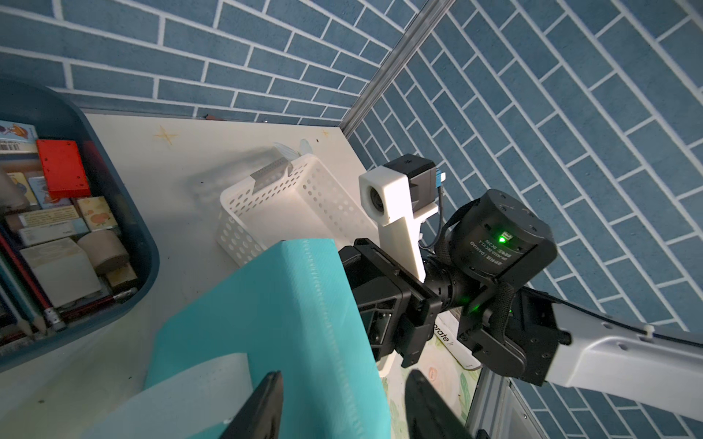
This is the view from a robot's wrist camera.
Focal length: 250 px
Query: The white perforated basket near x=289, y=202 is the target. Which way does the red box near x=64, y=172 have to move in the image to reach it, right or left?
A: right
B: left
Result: A
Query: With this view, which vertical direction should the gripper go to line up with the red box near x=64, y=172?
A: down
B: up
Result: B
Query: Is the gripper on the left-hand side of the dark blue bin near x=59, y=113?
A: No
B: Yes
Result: A
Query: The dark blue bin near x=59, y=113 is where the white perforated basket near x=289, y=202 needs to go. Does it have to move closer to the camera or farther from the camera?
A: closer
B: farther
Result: A
